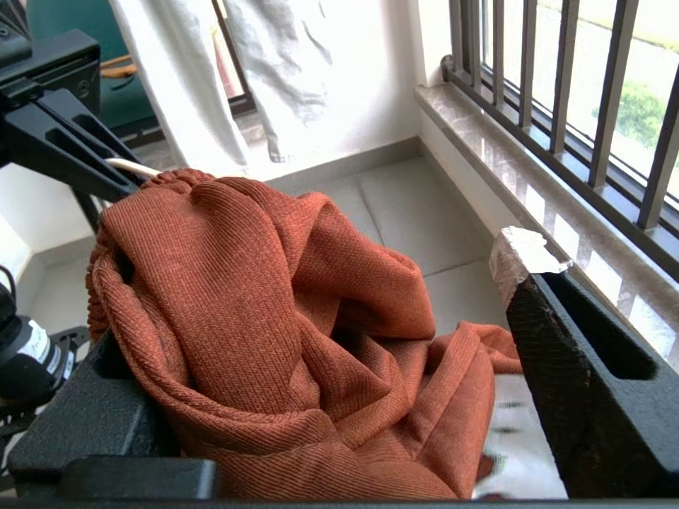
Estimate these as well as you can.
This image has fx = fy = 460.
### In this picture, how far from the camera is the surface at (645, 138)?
Approx. 76.3 cm

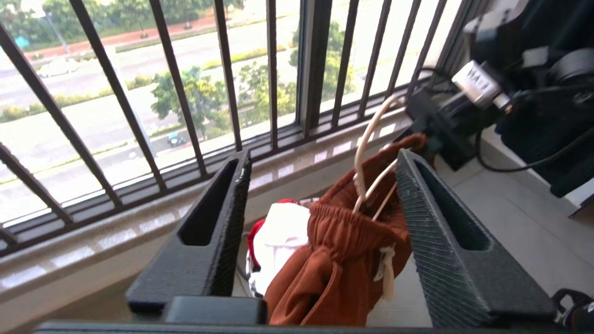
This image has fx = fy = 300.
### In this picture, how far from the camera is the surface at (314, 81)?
Approx. 100.7 cm

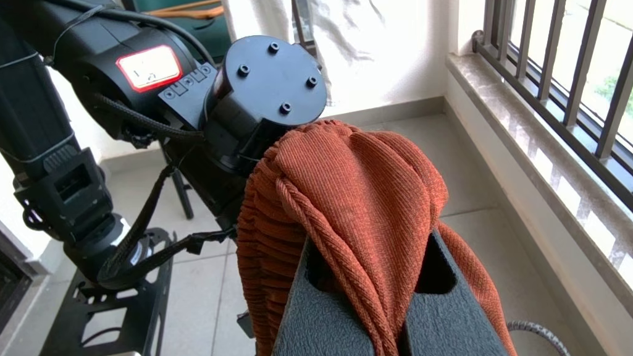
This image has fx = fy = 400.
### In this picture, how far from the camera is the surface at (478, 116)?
Approx. 121.7 cm

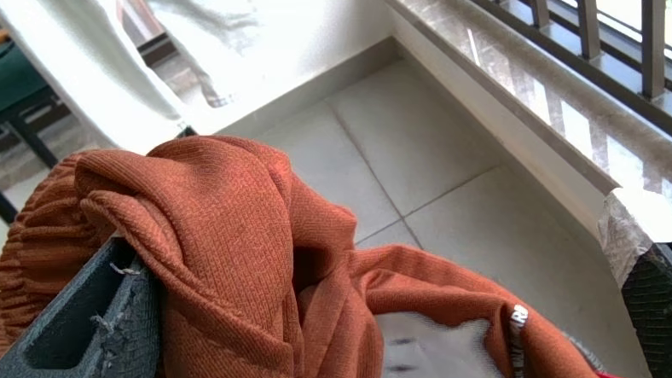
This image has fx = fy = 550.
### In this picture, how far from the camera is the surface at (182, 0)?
Approx. 88.8 cm

